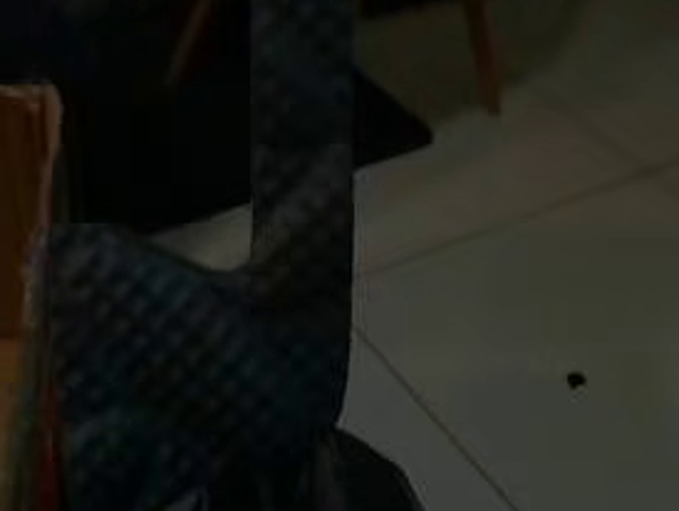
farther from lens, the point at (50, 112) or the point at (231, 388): The point at (50, 112).
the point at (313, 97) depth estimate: 8.9 centimeters.
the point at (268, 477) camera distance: 8.5 centimeters.
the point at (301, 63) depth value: 8.8 centimeters.
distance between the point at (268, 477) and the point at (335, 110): 3.2 centimeters.
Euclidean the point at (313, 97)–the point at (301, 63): 0.3 centimeters.
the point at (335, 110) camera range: 9.0 centimeters.
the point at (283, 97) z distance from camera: 8.8 centimeters.
